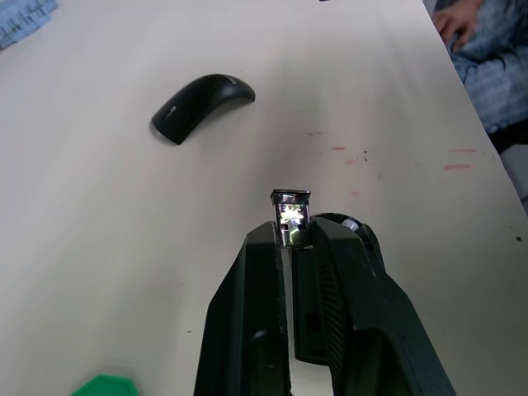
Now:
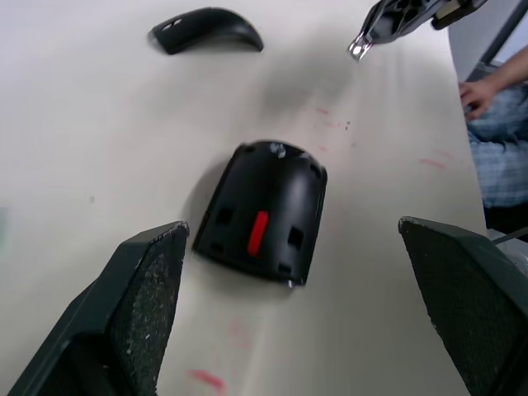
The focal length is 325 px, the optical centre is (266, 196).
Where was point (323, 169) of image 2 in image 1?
[367, 228]
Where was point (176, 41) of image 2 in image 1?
[180, 129]
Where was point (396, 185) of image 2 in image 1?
[433, 207]
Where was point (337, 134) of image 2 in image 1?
[360, 169]
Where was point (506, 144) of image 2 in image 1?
[504, 58]
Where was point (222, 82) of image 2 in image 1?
[235, 154]
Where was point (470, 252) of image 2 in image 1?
on the gripper
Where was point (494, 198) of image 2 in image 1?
[508, 118]
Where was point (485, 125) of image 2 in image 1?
[477, 46]
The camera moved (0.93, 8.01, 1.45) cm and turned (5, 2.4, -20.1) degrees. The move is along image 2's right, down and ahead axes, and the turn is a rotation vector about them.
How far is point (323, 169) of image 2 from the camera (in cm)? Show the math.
Same point in image 1: (367, 228)
Lens distortion: small
With the camera's turn undone = (367, 228) rotated by (-5, -2.4, 20.1) degrees = (332, 287)
Shift in y = 287 - 169 = 118 px
Pixels from centre = 287 - 196 = 91 px
Depth = (focal length * move down - pixels from centre * move ahead) / shift = (325 * 8.01 - 91 * 1.45) / 118 = (2603.25 - 131.95) / 118 = 2471.3 / 118 = 20.9 cm
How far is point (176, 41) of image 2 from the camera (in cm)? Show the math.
Same point in image 1: (180, 129)
Lens distortion: small
With the camera's turn undone = (180, 129) rotated by (-5, -2.4, 20.1) degrees = (191, 130)
Shift in y = 130 - 41 = 89 px
Pixels from centre = 130 - 196 = -66 px
Depth = (focal length * move down - pixels from centre * move ahead) / shift = (325 * 8.01 - (-66) * 1.45) / 89 = (2603.25 - (-95.7)) / 89 = 2698.95 / 89 = 30.3 cm
